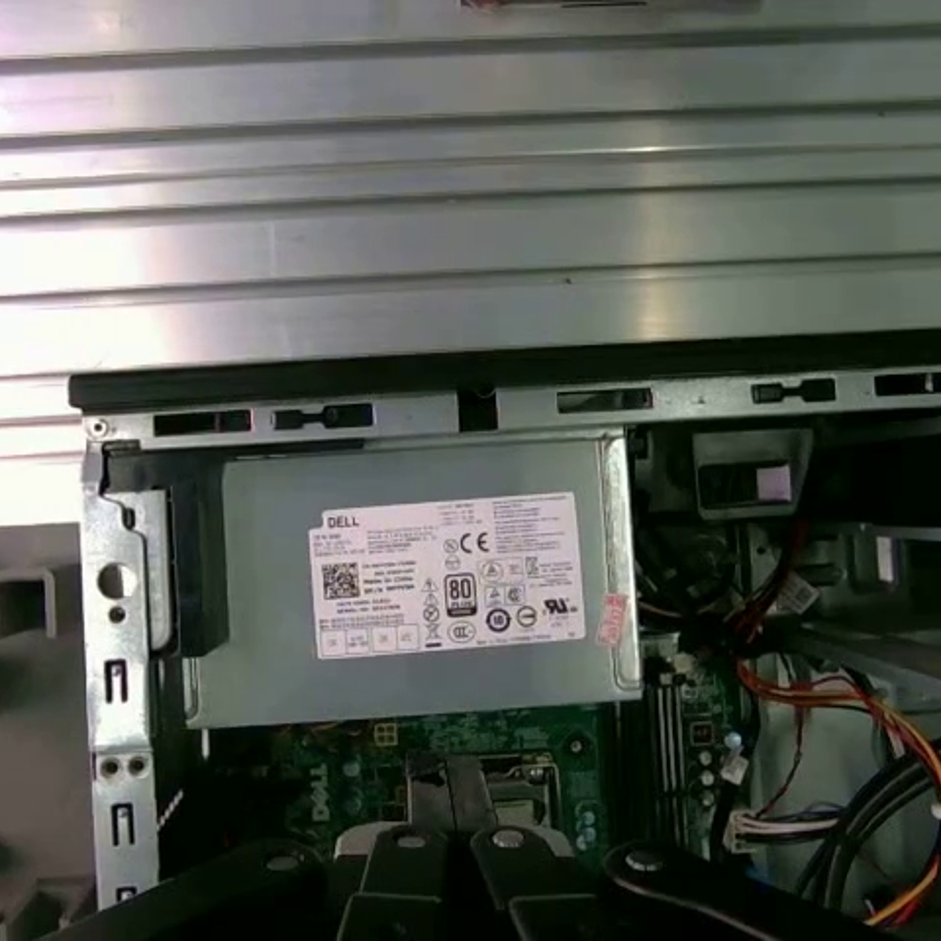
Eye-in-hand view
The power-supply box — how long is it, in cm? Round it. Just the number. 11
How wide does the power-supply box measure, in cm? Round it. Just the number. 8
